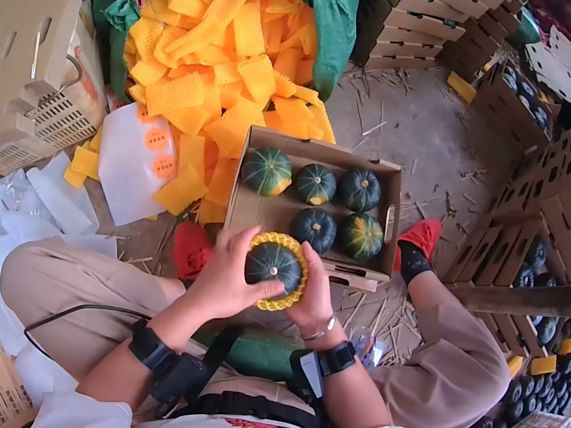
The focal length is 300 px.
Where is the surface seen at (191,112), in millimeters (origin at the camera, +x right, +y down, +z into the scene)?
(-187, -211, 560)

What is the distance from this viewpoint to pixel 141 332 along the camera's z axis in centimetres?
29.5

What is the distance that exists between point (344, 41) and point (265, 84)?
203 millimetres

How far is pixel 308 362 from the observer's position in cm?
33.7

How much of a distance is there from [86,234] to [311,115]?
1.961 feet

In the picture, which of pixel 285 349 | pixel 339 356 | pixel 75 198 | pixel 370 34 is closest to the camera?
pixel 339 356

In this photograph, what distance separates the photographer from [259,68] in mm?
531

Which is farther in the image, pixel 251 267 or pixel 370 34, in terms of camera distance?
pixel 370 34

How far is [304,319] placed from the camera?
385 millimetres

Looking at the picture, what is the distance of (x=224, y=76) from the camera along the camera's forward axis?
20.83 inches

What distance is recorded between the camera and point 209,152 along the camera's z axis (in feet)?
2.058

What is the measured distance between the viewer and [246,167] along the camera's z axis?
513mm

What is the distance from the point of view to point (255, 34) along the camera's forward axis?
0.534 metres

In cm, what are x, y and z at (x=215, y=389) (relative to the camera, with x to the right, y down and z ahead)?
(-8.1, 22.2, 31.9)

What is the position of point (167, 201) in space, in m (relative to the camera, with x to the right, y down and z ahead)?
(-0.266, -0.030, 0.636)

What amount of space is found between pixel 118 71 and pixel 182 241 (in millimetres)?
443

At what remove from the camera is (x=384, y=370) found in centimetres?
44.4

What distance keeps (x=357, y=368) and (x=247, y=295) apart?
188 mm

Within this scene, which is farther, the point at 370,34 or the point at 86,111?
the point at 370,34

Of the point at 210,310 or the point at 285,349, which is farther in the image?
the point at 285,349

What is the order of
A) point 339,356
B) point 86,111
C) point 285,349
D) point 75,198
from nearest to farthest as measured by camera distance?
point 339,356 → point 285,349 → point 86,111 → point 75,198

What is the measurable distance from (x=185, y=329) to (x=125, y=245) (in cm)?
42.2

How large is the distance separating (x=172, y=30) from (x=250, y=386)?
690 mm
